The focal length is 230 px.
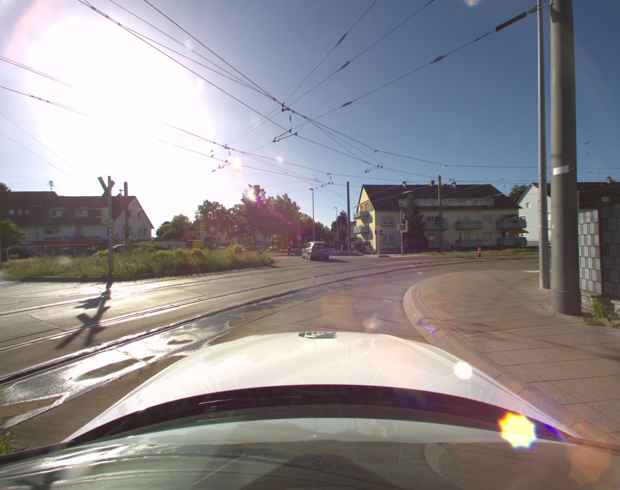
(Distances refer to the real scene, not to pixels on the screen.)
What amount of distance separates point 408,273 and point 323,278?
13.8ft

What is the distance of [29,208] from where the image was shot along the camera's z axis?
3638cm

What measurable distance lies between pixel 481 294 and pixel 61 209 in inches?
2116

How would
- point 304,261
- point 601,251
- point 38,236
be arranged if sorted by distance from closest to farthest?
point 601,251
point 304,261
point 38,236

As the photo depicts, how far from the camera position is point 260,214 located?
45.1 meters

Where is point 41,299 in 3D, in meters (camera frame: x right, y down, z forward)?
(-7.94, 1.61, 6.74)

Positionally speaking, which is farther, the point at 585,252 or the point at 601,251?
the point at 585,252

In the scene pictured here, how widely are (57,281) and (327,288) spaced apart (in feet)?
36.3

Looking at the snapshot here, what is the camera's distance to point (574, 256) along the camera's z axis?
3934mm

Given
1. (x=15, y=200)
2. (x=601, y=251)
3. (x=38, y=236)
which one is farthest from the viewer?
(x=15, y=200)

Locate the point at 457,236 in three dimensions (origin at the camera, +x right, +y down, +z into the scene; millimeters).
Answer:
(22962, -1118, 37312)

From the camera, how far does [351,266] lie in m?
14.2

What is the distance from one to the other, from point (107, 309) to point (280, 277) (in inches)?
231

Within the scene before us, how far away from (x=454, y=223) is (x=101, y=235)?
55.9 metres

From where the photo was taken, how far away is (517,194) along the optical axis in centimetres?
6134

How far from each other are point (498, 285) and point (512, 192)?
74462 millimetres

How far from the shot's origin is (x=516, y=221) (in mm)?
36533

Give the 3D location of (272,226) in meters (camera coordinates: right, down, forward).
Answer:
(-8.72, -3.54, 48.44)

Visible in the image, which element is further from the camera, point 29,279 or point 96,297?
point 29,279

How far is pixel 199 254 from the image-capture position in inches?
560

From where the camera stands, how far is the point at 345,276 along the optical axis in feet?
33.7

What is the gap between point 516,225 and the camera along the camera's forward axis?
36626 millimetres

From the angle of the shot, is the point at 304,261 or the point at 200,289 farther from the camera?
the point at 304,261
